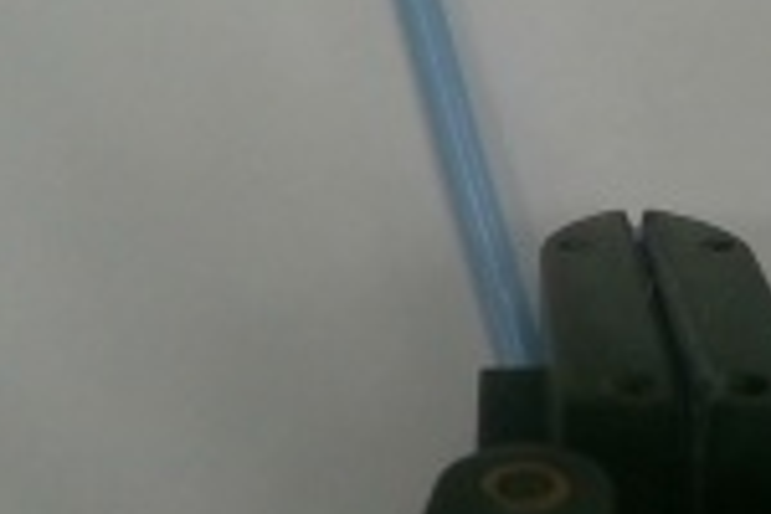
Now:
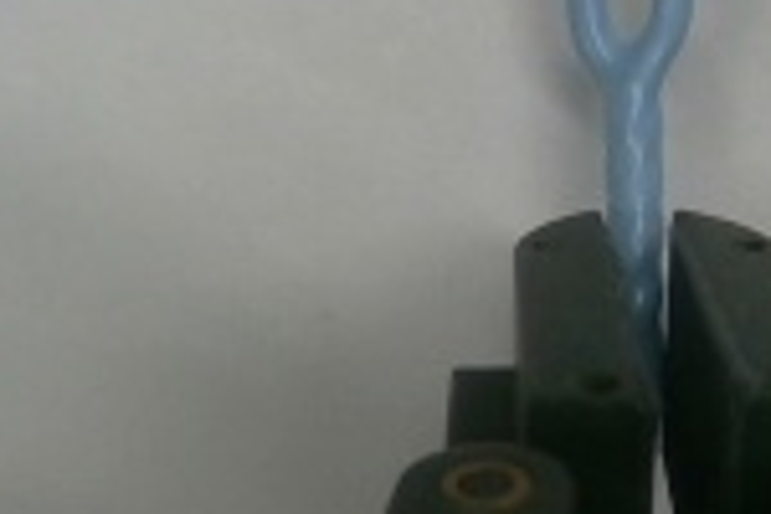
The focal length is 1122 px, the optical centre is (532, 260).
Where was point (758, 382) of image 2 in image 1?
on the gripper
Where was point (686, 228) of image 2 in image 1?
on the gripper
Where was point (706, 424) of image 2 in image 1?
on the gripper
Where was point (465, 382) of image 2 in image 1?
on the gripper
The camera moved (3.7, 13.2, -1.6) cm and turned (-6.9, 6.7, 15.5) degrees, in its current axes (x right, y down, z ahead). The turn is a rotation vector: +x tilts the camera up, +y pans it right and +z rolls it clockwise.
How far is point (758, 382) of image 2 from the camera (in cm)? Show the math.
Same point in image 1: it moves with the camera, so can't triangulate
Depth by eye ≈ 7.3 cm
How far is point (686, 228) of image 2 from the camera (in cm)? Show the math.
Same point in image 1: it moves with the camera, so can't triangulate
Depth by eye ≈ 9.5 cm
